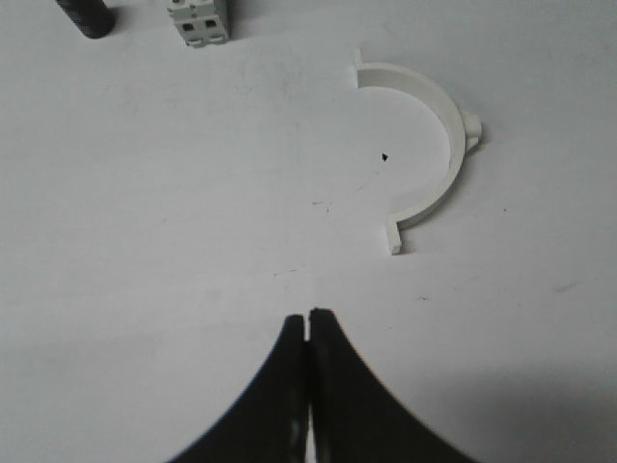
> Would you say the surface at (379, 427) or the surface at (385, 279) is farther from the camera?
I think the surface at (385, 279).
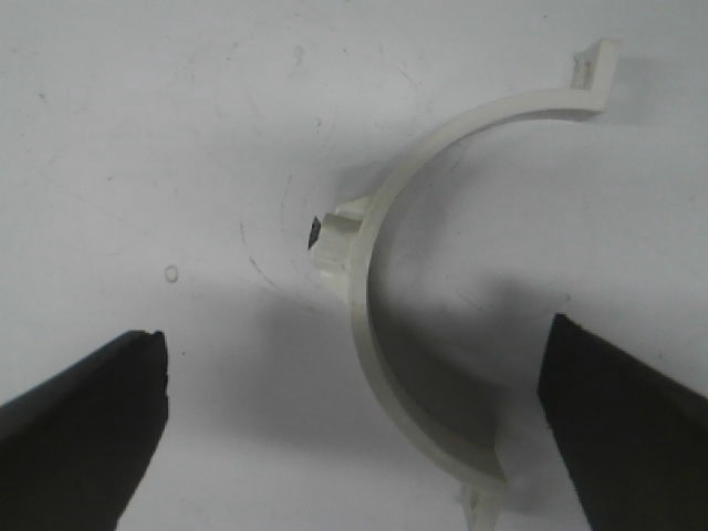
> Would you say the surface at (566, 441) or the surface at (224, 398) is farther from the camera?
I think the surface at (224, 398).
